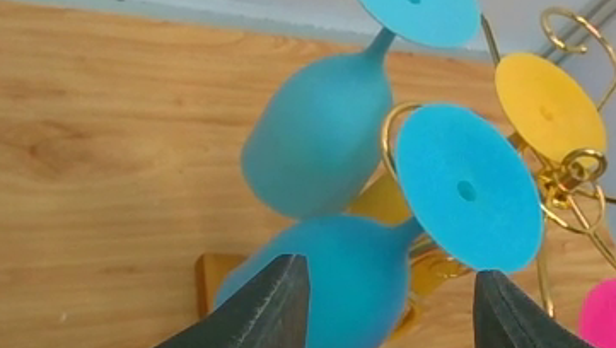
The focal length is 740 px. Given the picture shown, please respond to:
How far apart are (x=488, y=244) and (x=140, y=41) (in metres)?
0.51

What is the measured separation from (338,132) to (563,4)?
0.68 metres

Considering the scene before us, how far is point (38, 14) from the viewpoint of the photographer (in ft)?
2.20

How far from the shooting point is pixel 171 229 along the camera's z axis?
0.62 metres

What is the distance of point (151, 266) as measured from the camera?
592 mm

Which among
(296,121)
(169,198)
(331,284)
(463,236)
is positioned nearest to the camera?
(463,236)

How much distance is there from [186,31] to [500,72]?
440mm

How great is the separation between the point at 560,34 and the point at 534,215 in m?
0.81

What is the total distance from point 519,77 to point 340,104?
10.2 cm

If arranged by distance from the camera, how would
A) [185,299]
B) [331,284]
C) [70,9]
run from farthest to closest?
[70,9] > [185,299] > [331,284]

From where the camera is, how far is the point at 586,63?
102.8cm

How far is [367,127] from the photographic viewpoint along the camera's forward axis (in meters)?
0.43

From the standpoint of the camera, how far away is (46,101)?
0.63 meters

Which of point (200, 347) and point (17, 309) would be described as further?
point (17, 309)

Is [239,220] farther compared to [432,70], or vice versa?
[432,70]

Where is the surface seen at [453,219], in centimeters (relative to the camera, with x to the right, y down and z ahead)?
(5.6, 1.7, 27.6)

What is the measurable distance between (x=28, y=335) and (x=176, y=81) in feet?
0.91

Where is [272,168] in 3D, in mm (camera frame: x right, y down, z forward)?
(-20, -3, 450)

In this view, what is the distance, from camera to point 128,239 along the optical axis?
0.60 meters

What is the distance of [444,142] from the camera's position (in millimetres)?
293

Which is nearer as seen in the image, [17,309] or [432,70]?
[17,309]

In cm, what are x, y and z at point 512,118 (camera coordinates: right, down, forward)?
(10.3, -2.8, 36.1)

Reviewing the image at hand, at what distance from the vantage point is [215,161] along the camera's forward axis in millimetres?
679
